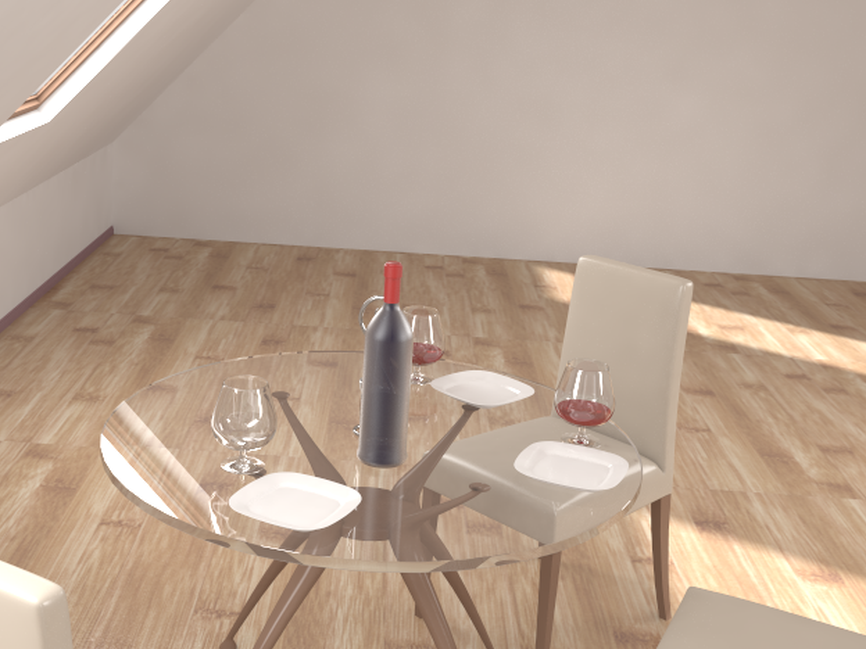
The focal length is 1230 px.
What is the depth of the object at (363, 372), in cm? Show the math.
Edge pixels: (378, 295), (353, 434)
Actual span ≈ 31.5 cm
Apparent span = √((378 - 353)² + (434 - 295)²) = 141 px
Depth = focal length × actual span / apparent span = 1230 × 31.5 / 141 = 274.8 cm
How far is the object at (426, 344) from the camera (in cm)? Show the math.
Edge pixels: (419, 306), (427, 382)
Actual span ≈ 19.8 cm
Apparent span = √((427 - 419)² + (382 - 306)²) = 76 px
Depth = focal length × actual span / apparent span = 1230 × 19.8 / 76 = 320.4 cm
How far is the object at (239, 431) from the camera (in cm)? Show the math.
Edge pixels: (243, 374), (243, 474)
Actual span ≈ 20.7 cm
Apparent span = 474 - 374 = 100 px
Depth = focal length × actual span / apparent span = 1230 × 20.7 / 100 = 254.6 cm
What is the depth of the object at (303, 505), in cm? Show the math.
Edge pixels: (229, 504), (361, 495)
Actual span ≈ 25.5 cm
Apparent span = √((361 - 229)² + (504 - 495)²) = 132 px
Depth = focal length × actual span / apparent span = 1230 × 25.5 / 132 = 237.6 cm
